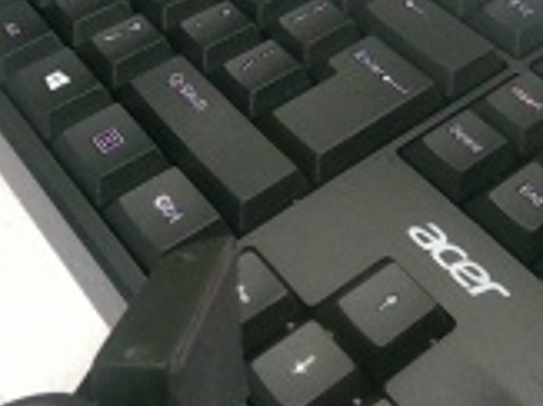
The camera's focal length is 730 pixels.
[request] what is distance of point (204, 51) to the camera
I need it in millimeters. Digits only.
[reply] 172
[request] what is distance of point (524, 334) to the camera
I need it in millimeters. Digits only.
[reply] 124
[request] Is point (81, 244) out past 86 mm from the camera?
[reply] Yes
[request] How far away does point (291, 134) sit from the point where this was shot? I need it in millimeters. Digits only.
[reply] 154
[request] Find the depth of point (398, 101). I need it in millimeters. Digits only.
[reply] 157
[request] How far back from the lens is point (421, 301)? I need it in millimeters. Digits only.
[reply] 128
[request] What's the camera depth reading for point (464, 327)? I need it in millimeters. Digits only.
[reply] 126
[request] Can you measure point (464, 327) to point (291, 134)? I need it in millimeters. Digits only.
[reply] 55
